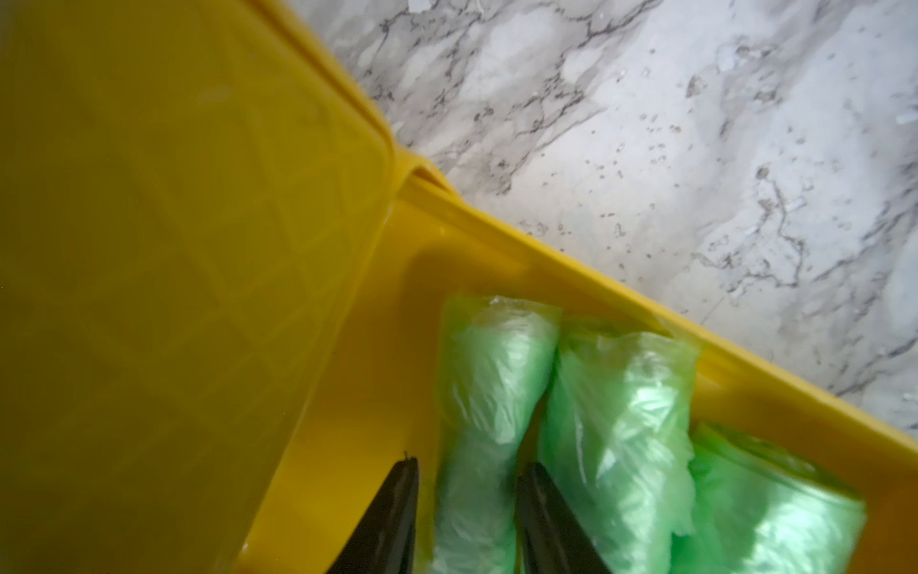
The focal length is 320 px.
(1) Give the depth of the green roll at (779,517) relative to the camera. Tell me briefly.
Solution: It's roughly 7.8cm from the lens.
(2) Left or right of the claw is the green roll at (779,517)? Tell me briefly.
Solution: Right, judging by the image.
